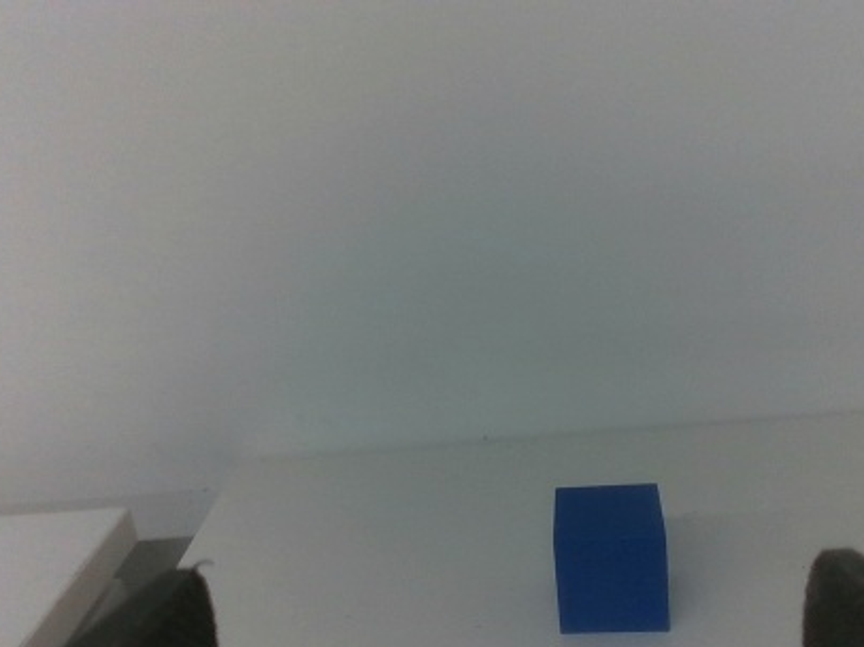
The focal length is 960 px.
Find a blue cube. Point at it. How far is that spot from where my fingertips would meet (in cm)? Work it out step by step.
Where the fingertips would meet: at (510, 634), depth: about 11.9 cm
Blue cube: at (609, 518), depth: about 44.4 cm
Ahead = object depth - fingertip depth = 44.4 - 11.9 = 32.5 cm
Right of the fingertips: about 5.7 cm
Down from the fingertips: about 3.1 cm
Distance = sqrt(ahead^2 + right^2 + down^2) = sqrt(32.5^2 + 5.7^2 + 3.1^2) = 33.1 cm
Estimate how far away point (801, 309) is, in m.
0.606
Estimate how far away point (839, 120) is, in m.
0.560
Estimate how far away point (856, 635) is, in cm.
10.2
